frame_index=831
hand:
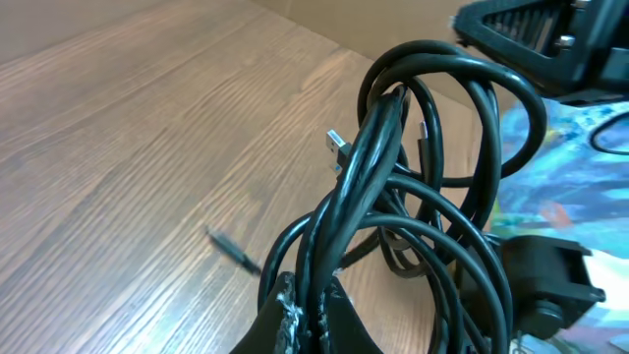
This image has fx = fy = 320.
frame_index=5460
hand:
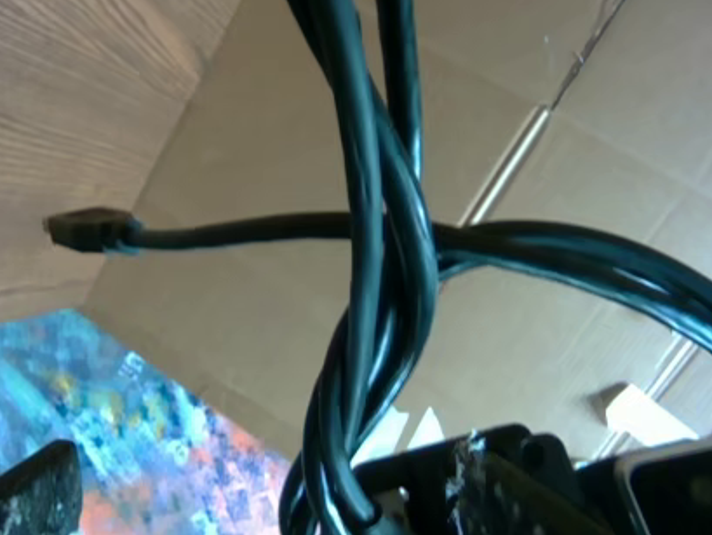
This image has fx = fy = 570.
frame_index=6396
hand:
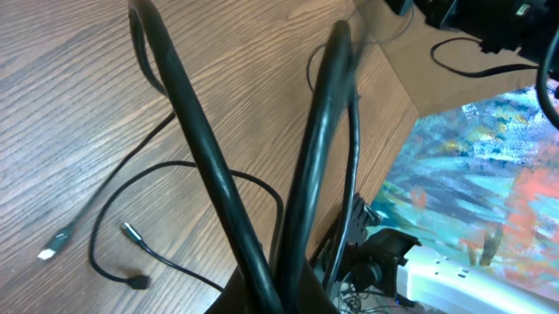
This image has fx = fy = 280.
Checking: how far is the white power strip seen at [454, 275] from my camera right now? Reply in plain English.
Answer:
From the lens, the white power strip seen at [454, 275] is about 34.0 cm away.
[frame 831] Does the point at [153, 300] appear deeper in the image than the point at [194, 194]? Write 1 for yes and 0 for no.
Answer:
0
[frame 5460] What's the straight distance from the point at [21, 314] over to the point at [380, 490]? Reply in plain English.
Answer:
A string stretched from the point at [21, 314] to the point at [380, 490] would measure 67.5 cm.
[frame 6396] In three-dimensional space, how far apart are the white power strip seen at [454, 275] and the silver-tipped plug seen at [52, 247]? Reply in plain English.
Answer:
The Euclidean distance from the white power strip seen at [454, 275] to the silver-tipped plug seen at [52, 247] measures 46.5 cm.
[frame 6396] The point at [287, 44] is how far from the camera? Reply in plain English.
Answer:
The distance from the camera to the point at [287, 44] is 57.5 cm.
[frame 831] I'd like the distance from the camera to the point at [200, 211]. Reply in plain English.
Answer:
The camera sees the point at [200, 211] at a depth of 41.7 cm.
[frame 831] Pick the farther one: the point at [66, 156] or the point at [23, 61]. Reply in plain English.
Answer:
From the camera's viewpoint, the farther of the point at [66, 156] and the point at [23, 61] is the point at [23, 61].
